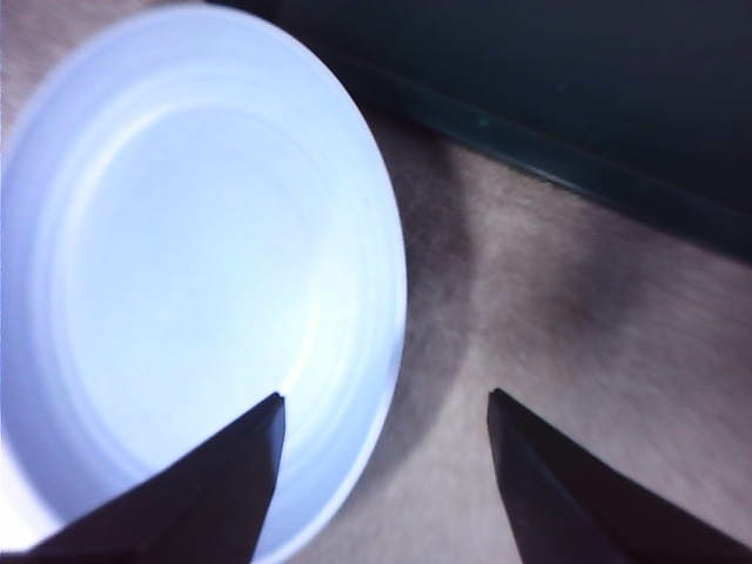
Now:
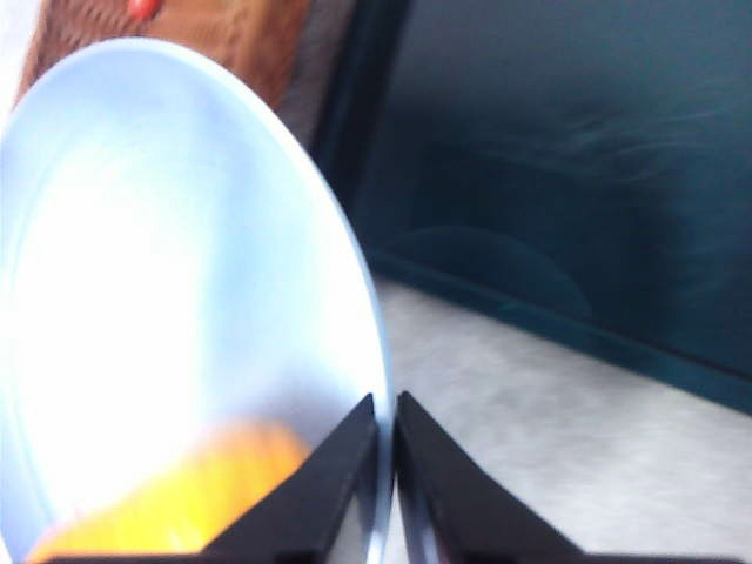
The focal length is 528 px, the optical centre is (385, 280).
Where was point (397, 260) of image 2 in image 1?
[342, 56]
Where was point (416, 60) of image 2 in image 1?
out of view
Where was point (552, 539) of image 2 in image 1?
on the gripper
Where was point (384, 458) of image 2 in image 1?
on the gripper
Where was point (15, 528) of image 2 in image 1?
out of view
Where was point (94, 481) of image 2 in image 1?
out of view
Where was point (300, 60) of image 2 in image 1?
out of view
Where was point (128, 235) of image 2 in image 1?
out of view
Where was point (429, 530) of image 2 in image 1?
on the gripper
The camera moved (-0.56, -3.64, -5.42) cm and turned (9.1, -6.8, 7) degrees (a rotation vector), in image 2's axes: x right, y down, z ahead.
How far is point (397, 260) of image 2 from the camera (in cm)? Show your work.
Same point in image 1: (342, 56)
Lens distortion: small
With the camera's turn undone = (342, 56) rotated by (-9.1, 6.8, -7) degrees = (385, 153)
Shift in y = 153 − 260 = -107 px
Pixels from centre = 153 − 280 = -127 px
Depth = (focal length × move down − pixels from centre × move ahead) / shift = (528 × (-3.64) − (-127) × (-5.42)) / (-107) = (-1921.92 − 688.34) / (-107) = -2610.26 / (-107) = 24.4 cm
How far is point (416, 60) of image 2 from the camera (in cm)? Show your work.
Same point in image 1: out of view, so can't triangulate
Estimated depth ≈ 25.3 cm
